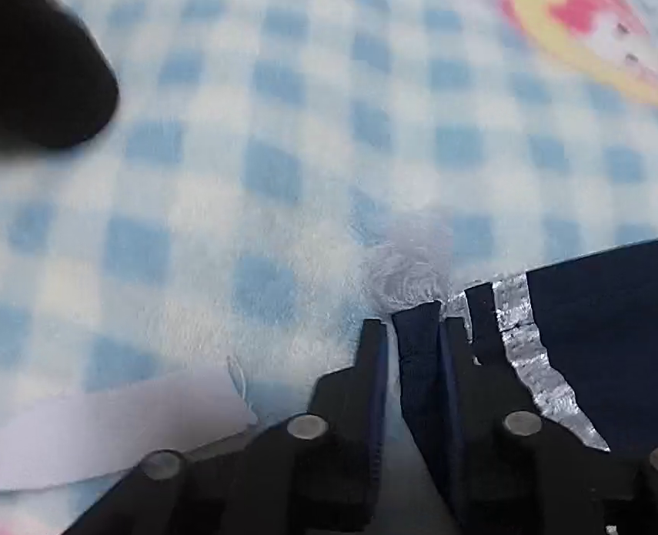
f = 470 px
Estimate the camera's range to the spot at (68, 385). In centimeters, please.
~8.0 centimeters
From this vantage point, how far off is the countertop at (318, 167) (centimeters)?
can't see any countertop
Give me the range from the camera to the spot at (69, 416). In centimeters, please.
~7.7 centimeters
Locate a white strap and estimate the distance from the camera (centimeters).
(109, 435), 7.8 centimeters
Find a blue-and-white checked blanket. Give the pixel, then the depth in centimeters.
(417, 27), 14.7 centimeters
